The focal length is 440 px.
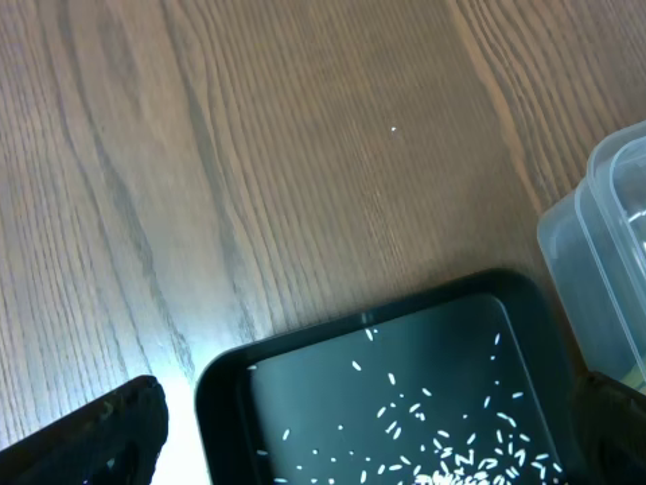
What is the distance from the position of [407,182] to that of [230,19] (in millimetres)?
170

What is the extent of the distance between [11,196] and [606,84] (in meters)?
0.401

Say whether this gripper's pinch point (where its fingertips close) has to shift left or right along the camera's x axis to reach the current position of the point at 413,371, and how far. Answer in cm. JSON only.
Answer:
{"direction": "right", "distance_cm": 4.6}

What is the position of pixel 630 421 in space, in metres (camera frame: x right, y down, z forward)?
(0.052, 0.030, 0.068)

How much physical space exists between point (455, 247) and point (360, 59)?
0.469 ft

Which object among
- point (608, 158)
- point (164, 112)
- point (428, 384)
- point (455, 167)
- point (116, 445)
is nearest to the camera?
point (116, 445)

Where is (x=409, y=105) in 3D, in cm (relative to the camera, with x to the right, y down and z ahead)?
(5.8, -9.1, 28.7)

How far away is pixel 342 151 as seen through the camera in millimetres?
286

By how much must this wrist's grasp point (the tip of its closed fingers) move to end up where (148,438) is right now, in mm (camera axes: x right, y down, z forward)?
(-45, 8, 1)

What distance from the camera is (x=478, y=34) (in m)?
0.292

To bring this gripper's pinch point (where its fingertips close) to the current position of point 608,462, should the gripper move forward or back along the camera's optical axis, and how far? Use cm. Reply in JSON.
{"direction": "back", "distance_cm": 2.0}

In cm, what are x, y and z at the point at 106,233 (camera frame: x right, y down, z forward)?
(-13.6, -0.6, 29.1)

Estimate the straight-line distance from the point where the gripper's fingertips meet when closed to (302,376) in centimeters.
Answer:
17.3

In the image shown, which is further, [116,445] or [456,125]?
[456,125]

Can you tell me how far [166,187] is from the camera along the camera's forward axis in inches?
11.55

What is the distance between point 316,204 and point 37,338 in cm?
19.0

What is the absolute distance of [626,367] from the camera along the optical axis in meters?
0.195

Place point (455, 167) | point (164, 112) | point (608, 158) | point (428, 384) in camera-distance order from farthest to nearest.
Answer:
point (164, 112), point (455, 167), point (428, 384), point (608, 158)

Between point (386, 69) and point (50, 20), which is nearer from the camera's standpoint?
point (386, 69)

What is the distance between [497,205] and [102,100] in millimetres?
272

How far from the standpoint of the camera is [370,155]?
0.284m

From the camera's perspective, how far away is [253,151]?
292 millimetres

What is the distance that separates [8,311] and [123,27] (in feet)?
0.667

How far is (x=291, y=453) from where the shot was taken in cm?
25.3

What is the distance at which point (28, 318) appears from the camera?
0.938 ft

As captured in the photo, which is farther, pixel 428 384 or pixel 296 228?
pixel 296 228

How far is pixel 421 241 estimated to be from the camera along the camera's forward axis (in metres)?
0.270
